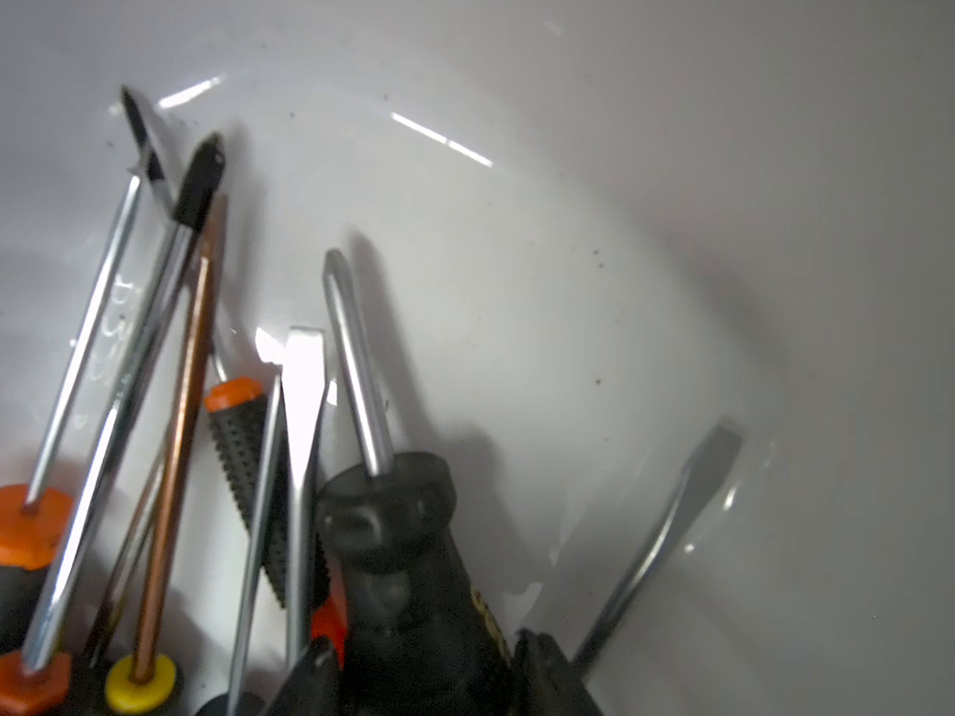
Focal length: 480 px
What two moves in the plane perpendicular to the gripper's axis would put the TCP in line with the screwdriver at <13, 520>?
left 78 mm, up 28 mm
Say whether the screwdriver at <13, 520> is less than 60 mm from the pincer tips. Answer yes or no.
no
